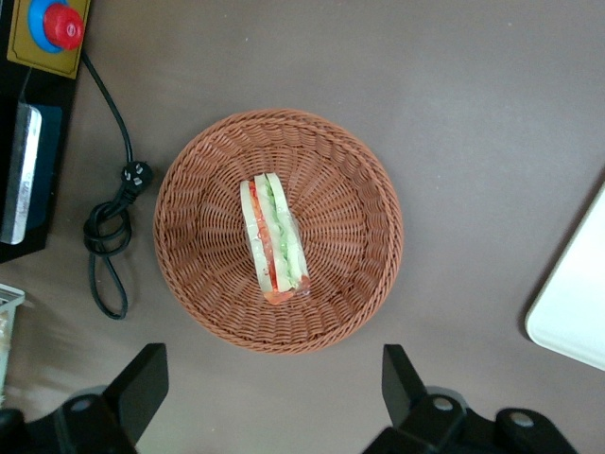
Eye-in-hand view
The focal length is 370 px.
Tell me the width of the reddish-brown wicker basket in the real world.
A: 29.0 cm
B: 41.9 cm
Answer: A
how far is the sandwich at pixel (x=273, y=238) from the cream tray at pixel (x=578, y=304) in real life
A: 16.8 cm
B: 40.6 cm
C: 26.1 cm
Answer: B
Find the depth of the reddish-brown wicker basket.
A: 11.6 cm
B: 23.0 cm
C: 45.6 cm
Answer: C
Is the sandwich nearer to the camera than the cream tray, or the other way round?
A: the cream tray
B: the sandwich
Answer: B
